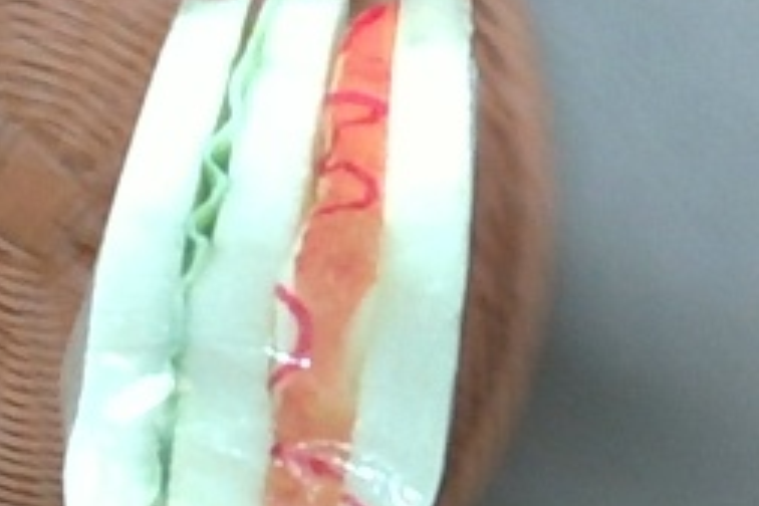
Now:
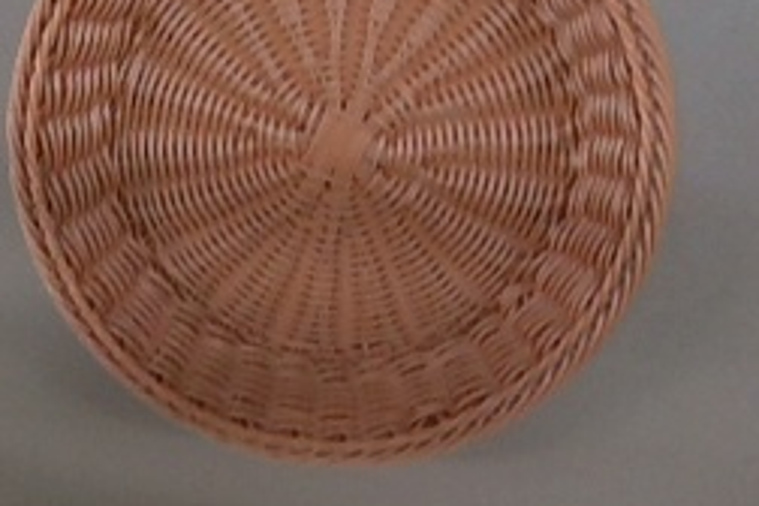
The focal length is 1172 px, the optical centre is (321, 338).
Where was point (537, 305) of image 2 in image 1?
out of view
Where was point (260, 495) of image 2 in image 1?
out of view
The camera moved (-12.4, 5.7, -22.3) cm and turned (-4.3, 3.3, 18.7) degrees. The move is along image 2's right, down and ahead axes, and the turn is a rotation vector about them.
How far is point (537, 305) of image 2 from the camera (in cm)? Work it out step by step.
In image 1: out of view, so can't triangulate
Depth by eye ≈ 56.0 cm
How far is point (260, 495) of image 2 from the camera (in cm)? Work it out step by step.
In image 1: out of view, so can't triangulate
Depth by eye ≈ 63.3 cm
